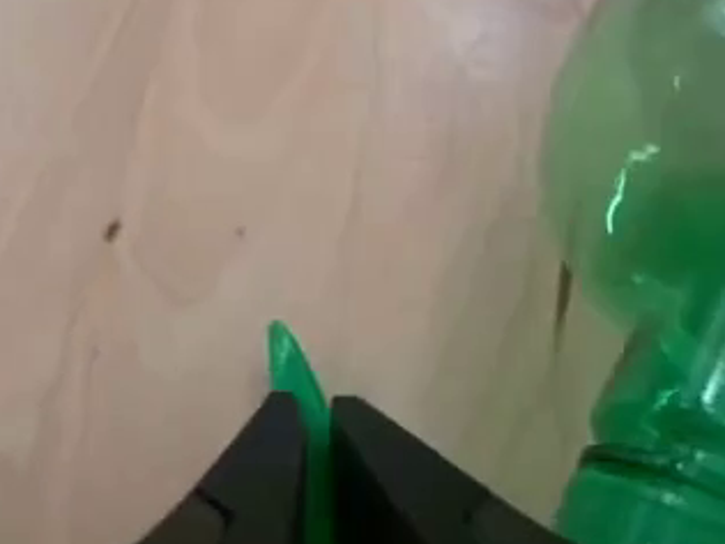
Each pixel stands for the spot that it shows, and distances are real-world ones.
range the point at (49, 342) to the point at (125, 383) ... 0.016 m
range the point at (35, 49) to the point at (176, 70) ... 0.031 m
range the point at (277, 116) to the point at (422, 298) ... 0.048 m
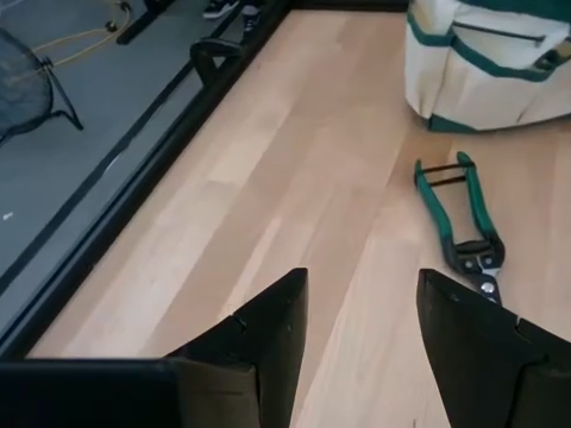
range the point at (301, 283) to the point at (95, 118) ... 2.392 m
range the point at (431, 51) to the point at (569, 80) ... 0.112 m
range the point at (499, 408) to the point at (535, 133) ... 0.371 m
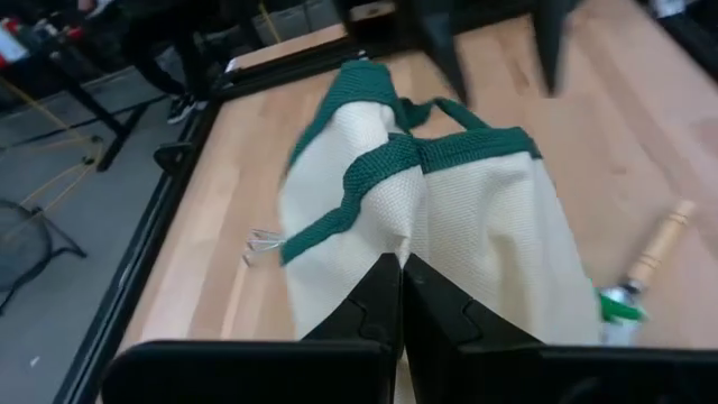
range the point at (453, 317) to the point at (52, 290) ... 2.592 m
range the point at (603, 67) to the point at (259, 338) ... 0.532 m
range the point at (640, 64) to the point at (393, 171) ... 0.494 m
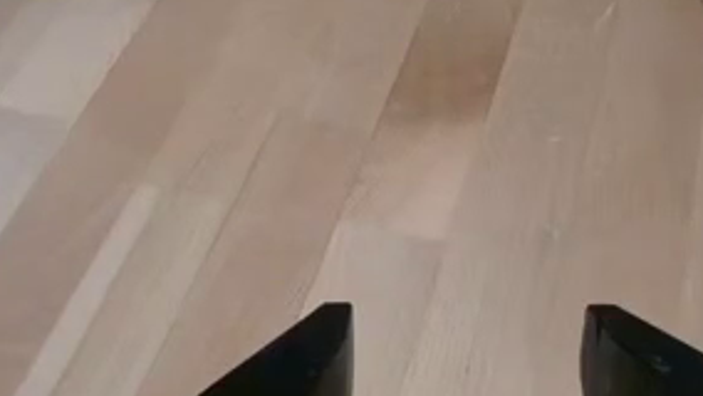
range the point at (699, 16) to the point at (392, 110) ... 0.161 m
range the point at (100, 285) to the point at (236, 233) ... 0.059 m
range the point at (142, 271) to the point at (493, 11) ... 0.213 m
